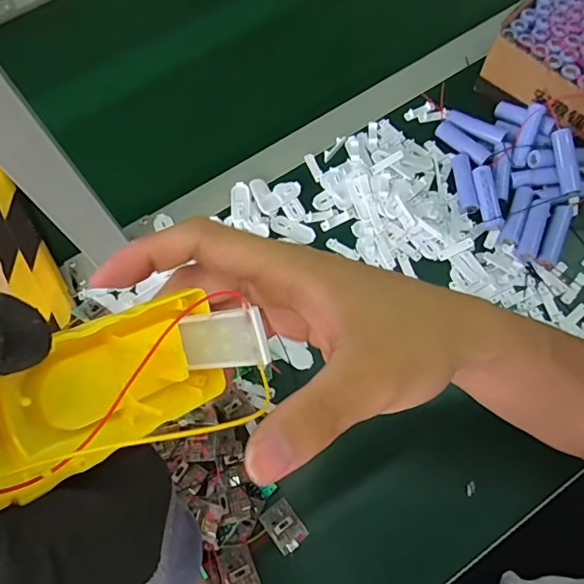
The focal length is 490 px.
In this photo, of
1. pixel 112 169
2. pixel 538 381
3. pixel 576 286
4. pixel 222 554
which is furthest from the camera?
pixel 112 169

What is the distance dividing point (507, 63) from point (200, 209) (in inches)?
13.71

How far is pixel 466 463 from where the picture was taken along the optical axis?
0.601m

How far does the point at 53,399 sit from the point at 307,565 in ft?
1.980

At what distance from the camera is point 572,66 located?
0.466 meters

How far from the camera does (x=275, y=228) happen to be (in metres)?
0.506

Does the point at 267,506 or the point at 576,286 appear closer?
the point at 267,506

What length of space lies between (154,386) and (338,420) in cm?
6.6

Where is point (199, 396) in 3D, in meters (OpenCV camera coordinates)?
(-0.034, 0.039, 0.180)

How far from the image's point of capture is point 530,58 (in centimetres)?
47.4

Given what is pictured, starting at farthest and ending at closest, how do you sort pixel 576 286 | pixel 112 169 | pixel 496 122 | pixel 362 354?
1. pixel 112 169
2. pixel 496 122
3. pixel 576 286
4. pixel 362 354

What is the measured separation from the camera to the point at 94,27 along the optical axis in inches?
26.42

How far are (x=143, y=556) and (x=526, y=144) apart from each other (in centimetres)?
50.7

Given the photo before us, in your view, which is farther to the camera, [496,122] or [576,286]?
[496,122]

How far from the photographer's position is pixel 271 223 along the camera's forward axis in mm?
507

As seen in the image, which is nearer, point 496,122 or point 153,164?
point 496,122

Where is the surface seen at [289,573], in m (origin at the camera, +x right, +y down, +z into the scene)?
(-0.003, 0.369, 0.640)

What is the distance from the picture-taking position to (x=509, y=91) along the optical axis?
0.519m

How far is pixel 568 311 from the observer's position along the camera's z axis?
45.7 centimetres

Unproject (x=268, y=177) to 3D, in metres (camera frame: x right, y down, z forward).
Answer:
(-0.025, -0.123, 0.528)

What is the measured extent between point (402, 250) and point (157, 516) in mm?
380

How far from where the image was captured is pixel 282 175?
528mm

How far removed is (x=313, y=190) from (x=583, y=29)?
307mm
